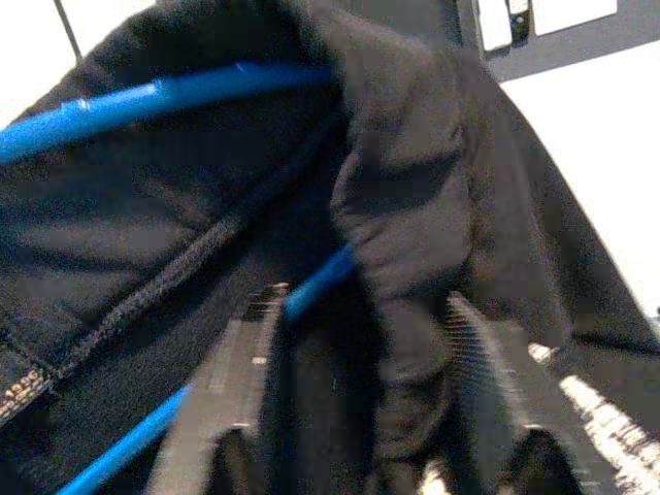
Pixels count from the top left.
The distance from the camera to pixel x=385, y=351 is 91 millimetres.
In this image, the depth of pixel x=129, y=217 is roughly 96 millimetres.
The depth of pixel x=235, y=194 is 102 millimetres.
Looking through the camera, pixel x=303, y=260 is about 105 millimetres away.
